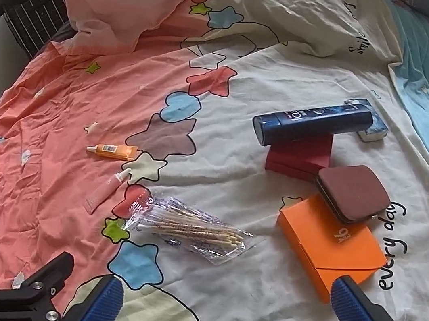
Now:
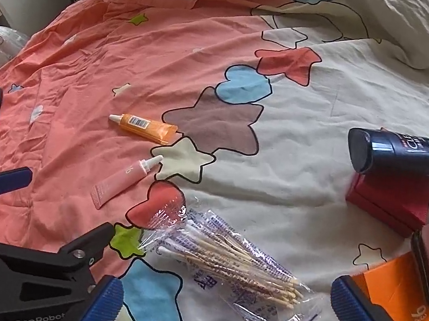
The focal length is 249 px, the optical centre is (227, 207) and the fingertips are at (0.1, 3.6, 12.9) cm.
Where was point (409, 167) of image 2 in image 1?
[299, 132]
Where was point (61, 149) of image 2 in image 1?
[54, 178]
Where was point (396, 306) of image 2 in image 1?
[318, 232]
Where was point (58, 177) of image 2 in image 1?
[55, 199]
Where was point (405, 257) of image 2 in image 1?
[317, 196]
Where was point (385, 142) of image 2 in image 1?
[273, 119]
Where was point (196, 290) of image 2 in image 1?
[168, 251]
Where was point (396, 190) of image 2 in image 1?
[297, 151]
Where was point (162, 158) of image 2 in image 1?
[130, 170]
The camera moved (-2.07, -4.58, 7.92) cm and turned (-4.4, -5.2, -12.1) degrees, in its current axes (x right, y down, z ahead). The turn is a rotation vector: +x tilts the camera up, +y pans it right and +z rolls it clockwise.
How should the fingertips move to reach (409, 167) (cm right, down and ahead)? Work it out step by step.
Same point in image 1: (299, 132)
Lens distortion: too large to triangulate
Depth by eye ~ 13.8 cm
Right of the camera ~ 12.7 cm
Down from the camera ~ -2.8 cm
Offset = (right, down, depth) - fingertips = (12.7, -2.8, 13.8) - (0.1, 3.6, 12.9) = (12.6, -6.4, 0.9) cm
If I closed now, would that point be between the fingertips? no
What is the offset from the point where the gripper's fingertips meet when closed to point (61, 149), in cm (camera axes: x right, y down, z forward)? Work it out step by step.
Same point in image 1: (54, 178)
Lens distortion: too large to triangulate
Depth by eye ~ 21.3 cm
Right of the camera ~ -17.3 cm
Down from the camera ~ -6.1 cm
Offset = (right, down, depth) - fingertips = (-17.3, -6.1, 21.3) - (0.1, 3.6, 12.9) = (-17.4, -9.7, 8.4) cm
If I closed now, would that point be between the fingertips? no
